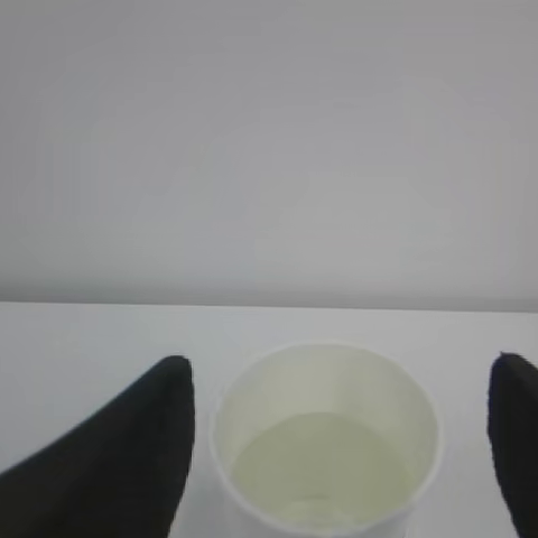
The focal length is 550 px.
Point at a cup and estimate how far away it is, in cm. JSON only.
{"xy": [325, 436], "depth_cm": 23.1}
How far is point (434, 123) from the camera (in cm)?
38.8
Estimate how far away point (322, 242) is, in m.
0.44
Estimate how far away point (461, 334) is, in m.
0.43
